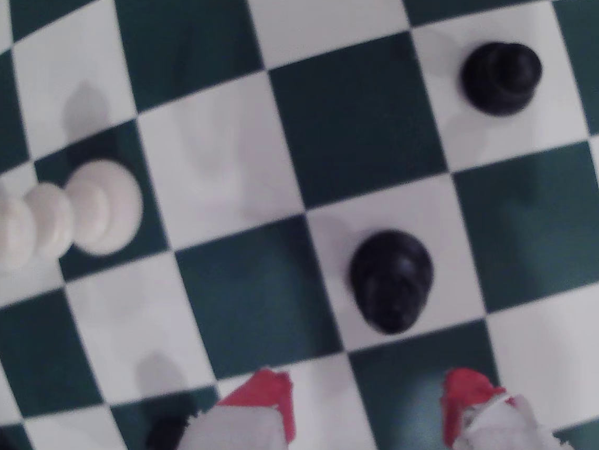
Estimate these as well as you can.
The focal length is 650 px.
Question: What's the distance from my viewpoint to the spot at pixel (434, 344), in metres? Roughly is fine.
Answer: 0.16 m.

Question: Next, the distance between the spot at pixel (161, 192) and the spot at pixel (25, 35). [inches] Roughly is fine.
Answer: 3 in.

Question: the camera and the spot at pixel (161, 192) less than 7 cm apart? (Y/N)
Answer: N.

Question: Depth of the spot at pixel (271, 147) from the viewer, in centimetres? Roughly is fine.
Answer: 16 cm.

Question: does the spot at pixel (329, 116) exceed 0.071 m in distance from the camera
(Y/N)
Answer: Y.

